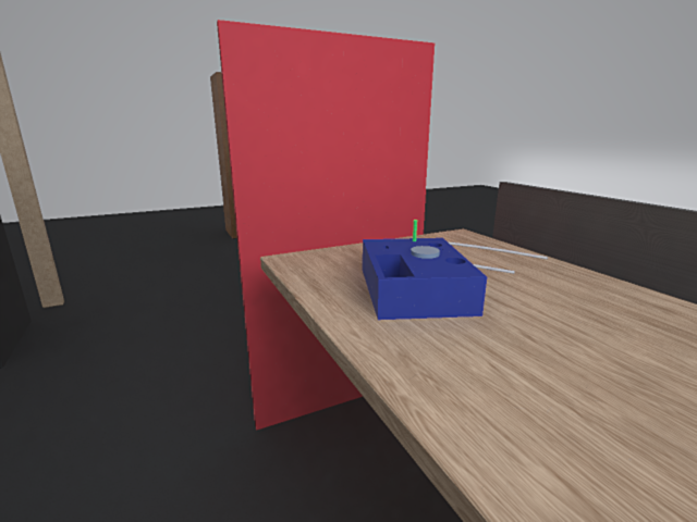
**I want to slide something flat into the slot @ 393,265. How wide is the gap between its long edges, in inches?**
~1.8 inches.

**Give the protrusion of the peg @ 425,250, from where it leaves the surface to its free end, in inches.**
~0.3 inches.

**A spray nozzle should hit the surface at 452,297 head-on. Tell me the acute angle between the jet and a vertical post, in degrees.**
~90°.

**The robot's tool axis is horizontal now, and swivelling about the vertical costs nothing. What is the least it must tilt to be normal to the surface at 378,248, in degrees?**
~89°.

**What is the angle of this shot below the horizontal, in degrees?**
~19°.

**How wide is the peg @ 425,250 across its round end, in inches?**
~1.9 inches.

